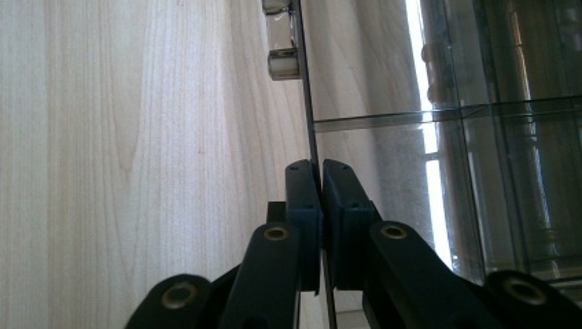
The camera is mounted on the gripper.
- the spot at <374, 189> range from camera: 16 cm
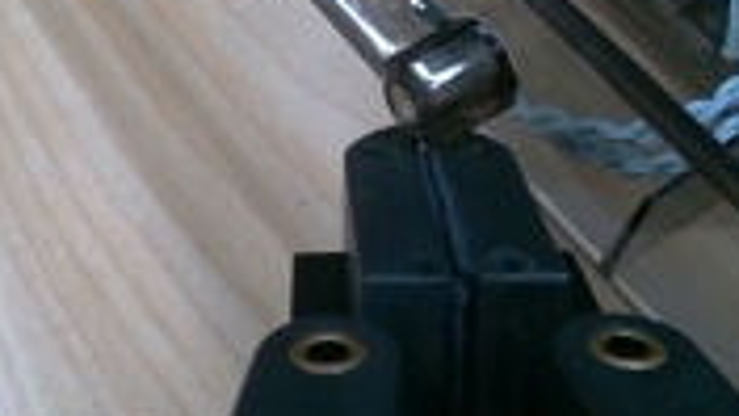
- the spot at <589, 338> range from camera: 7 cm
